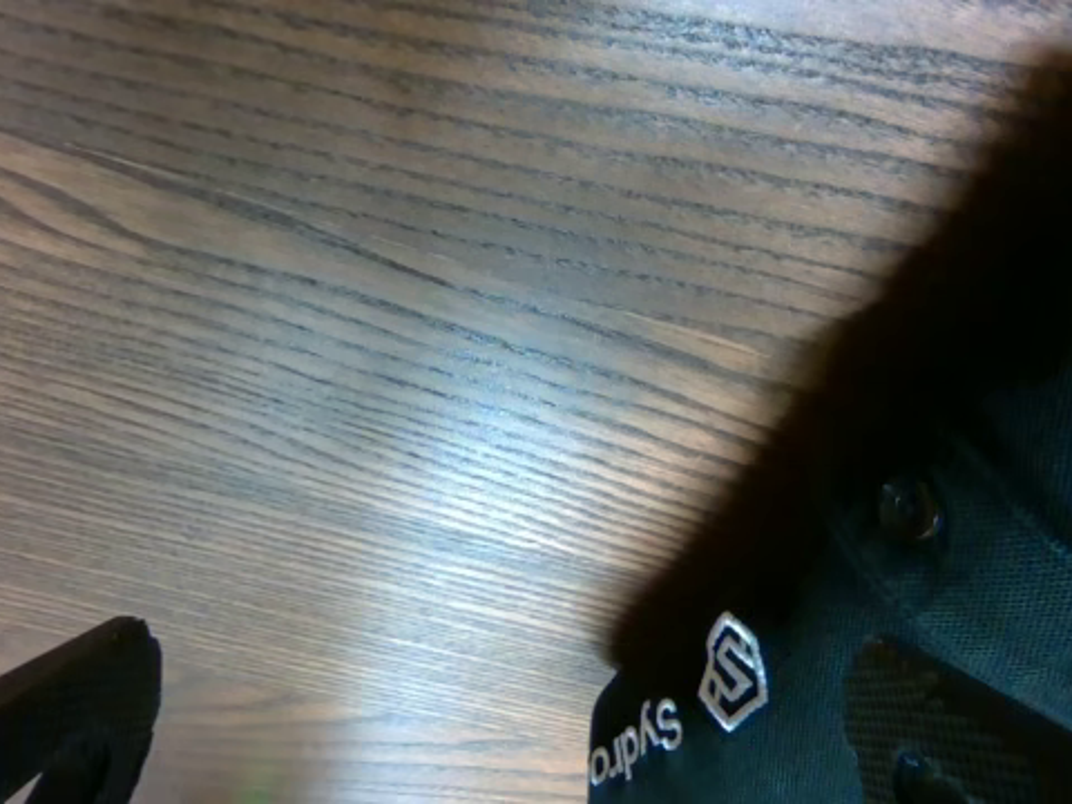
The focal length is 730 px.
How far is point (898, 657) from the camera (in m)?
0.084
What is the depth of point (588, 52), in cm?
12.1
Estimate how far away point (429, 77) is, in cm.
12.4
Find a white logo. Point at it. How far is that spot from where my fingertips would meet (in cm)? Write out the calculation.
Where the fingertips would meet: pixel (500, 661), depth ≈ 9.5 cm
White logo: pixel (740, 671), depth ≈ 15.0 cm
Forward = object depth - fingertip depth = 15.0 - 9.5 = 5.5 cm
Right of the fingertips ≈ 4.9 cm
Down from the fingertips ≈ 2.2 cm
Distance = √(forward² + right² + down²) = √(5.5² + 4.9² + 2.2²) = 7.7 cm
